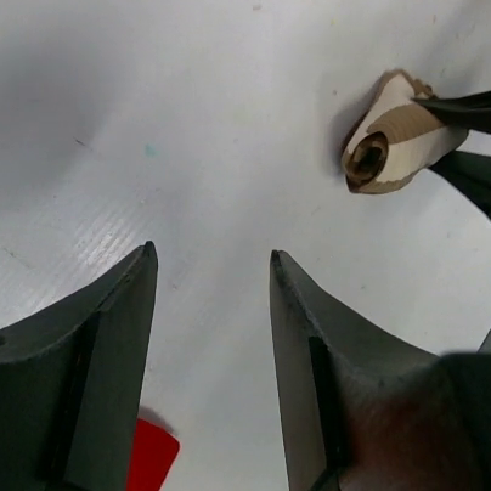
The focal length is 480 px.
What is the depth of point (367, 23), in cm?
31.1
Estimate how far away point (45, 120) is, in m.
0.228
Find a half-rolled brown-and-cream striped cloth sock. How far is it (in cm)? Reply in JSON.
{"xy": [396, 139], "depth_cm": 25.8}
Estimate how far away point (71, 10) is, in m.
0.225
